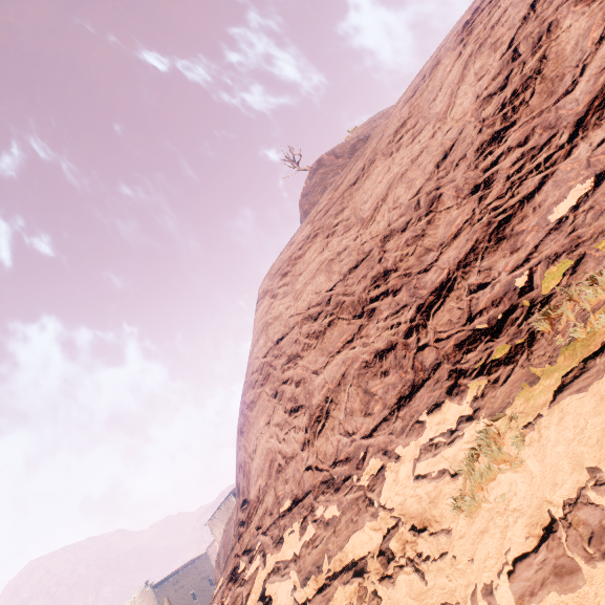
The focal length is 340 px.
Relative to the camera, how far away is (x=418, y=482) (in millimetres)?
3099

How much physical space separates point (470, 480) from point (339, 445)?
3313 mm

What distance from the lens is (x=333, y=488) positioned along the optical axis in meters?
4.77

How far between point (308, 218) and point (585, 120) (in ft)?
37.5

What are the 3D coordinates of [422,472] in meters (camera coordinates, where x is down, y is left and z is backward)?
(1.61, -1.14, -3.18)

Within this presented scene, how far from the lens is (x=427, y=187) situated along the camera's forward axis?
7.00 m

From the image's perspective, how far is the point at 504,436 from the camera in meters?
2.40

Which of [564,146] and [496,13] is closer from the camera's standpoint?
[564,146]

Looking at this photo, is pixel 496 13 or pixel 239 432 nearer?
pixel 496 13

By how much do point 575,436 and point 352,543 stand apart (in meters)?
2.54

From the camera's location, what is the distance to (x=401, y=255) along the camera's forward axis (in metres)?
6.65

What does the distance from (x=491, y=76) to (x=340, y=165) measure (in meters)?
19.3

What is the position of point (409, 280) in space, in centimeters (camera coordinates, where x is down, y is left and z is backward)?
(-40, -192, -591)

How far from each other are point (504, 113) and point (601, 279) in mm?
4608

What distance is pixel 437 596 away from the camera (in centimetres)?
199

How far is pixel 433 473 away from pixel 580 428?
4.92ft

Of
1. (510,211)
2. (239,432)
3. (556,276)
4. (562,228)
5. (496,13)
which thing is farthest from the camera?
(239,432)

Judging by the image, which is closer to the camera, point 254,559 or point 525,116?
point 525,116

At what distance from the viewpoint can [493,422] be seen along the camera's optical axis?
2.64 metres

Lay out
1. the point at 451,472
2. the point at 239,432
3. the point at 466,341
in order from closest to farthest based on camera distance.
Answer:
the point at 451,472 < the point at 466,341 < the point at 239,432

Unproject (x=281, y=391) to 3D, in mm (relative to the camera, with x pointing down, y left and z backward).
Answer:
(2098, 477, -7983)

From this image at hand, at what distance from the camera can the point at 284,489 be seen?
6.31 m

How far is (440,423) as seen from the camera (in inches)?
136
